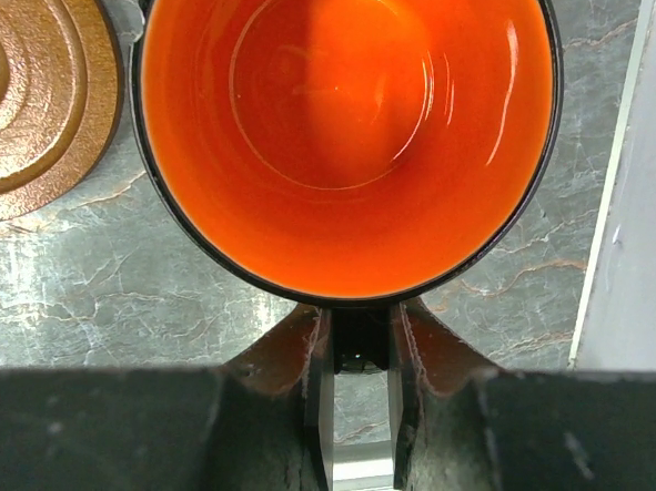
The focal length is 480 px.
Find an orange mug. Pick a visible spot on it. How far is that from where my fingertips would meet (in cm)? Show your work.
Where the fingertips would meet: pixel (364, 280), depth ≈ 15.0 cm
Orange mug: pixel (346, 81), depth ≈ 14.0 cm
Ahead = object depth − fingertip depth = 14.0 − 15.0 = -1.0 cm
Right of the fingertips ≈ -0.5 cm
Down from the fingertips ≈ -5.9 cm
Distance = √(ahead² + right² + down²) = √((-1.0)² + (-0.5)² + (-5.9)²) = 6.0 cm
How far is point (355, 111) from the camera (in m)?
0.143
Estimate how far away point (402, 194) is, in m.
0.133
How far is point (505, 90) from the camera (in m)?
0.110
